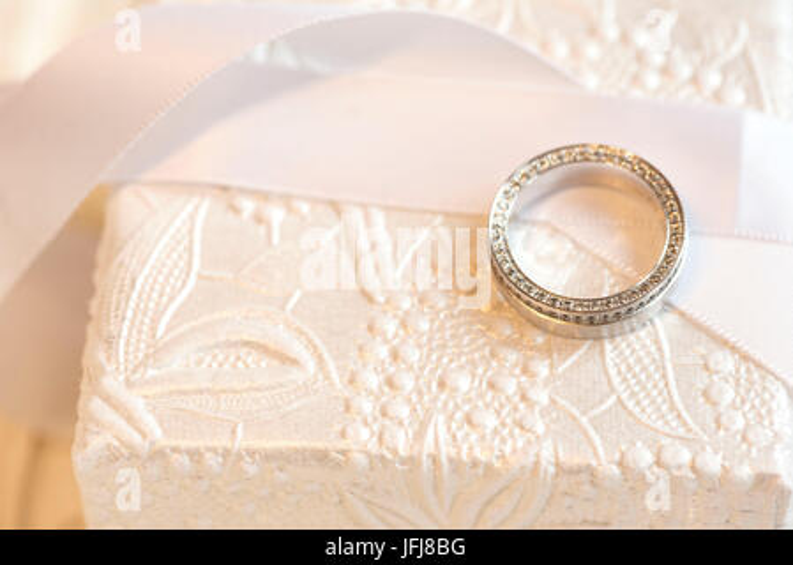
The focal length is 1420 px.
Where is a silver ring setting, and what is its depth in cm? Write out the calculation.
Location: (587, 309)
Endpoints: (569, 336), (610, 145)
Apparent size = sqrt((610 - 569)^2 + (336 - 145)^2) = 195 px
Real size ≈ 2.0 cm
Distance = focal length * real size / apparent size = 1420 * 2.0 / 195 = 14.6 cm
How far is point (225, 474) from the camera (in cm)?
14.9
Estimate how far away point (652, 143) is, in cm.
15.8
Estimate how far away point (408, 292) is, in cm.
15.3
